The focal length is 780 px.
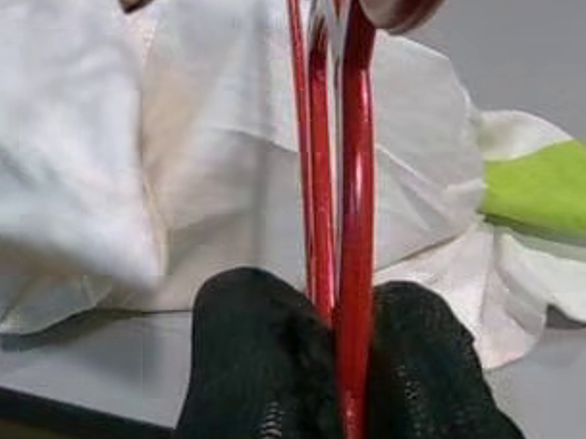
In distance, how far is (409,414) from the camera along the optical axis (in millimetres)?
68

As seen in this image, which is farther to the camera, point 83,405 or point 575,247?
point 575,247

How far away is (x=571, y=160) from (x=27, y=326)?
236 millimetres

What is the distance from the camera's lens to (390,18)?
6.4 cm

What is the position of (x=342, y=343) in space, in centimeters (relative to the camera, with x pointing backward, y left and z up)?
(-7.9, -0.5, -1.3)

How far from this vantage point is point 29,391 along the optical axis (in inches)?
9.46

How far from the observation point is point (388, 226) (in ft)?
0.986

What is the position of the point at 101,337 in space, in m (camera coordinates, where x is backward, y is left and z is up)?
(-0.262, 0.066, -0.041)

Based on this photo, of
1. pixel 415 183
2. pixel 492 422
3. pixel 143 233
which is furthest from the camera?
pixel 415 183

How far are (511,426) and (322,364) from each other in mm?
18

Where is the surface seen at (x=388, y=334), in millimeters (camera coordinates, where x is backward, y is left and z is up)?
(-79, -10, -12)

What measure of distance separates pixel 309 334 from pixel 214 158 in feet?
0.654

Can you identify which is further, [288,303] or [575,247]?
[575,247]

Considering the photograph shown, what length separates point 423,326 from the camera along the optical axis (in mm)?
79

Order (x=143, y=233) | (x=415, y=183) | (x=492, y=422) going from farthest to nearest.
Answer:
(x=415, y=183) > (x=143, y=233) > (x=492, y=422)

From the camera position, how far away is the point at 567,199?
1.060ft

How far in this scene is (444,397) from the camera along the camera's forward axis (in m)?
0.069

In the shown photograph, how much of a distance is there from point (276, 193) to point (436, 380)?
209mm

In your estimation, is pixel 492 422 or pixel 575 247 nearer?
pixel 492 422

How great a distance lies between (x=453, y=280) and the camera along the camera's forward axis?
0.296m

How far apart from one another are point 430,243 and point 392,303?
8.88 inches

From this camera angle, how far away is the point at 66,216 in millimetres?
227

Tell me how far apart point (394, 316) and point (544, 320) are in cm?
22.6
